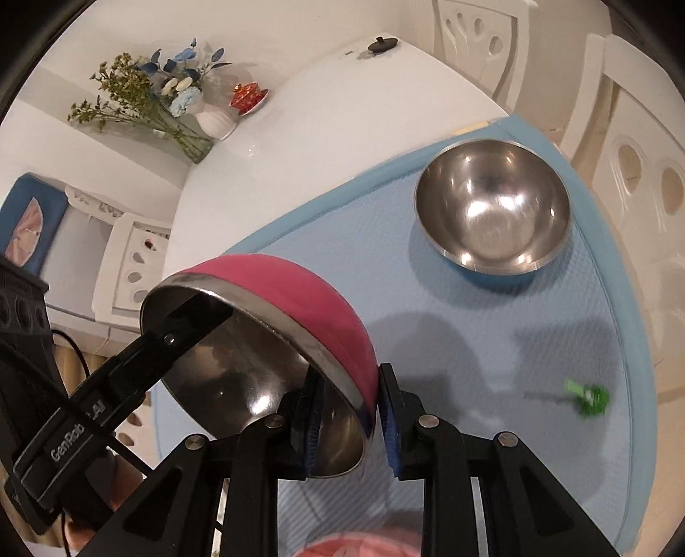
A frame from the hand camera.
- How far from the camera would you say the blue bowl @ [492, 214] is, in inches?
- 7.1 inches
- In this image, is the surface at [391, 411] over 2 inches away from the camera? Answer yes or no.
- yes
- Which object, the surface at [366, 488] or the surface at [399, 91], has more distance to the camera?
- the surface at [399, 91]
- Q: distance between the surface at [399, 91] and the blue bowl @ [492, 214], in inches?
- 12.3 inches
